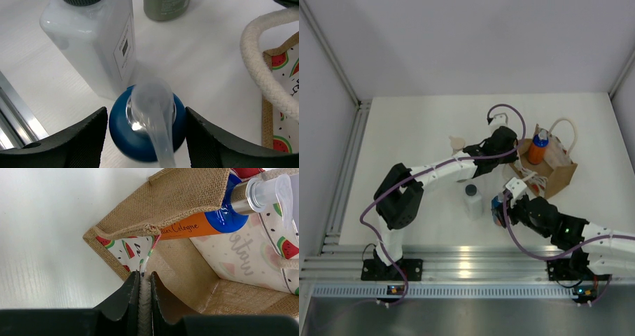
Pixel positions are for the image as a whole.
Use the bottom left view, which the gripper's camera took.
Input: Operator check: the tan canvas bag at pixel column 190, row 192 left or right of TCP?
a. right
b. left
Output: a.
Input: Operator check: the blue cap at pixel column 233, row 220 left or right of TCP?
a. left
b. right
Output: b.
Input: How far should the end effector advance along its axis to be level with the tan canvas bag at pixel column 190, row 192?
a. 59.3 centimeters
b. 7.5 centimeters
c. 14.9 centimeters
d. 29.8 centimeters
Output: b.
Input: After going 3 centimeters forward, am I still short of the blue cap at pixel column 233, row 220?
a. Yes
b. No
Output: a.
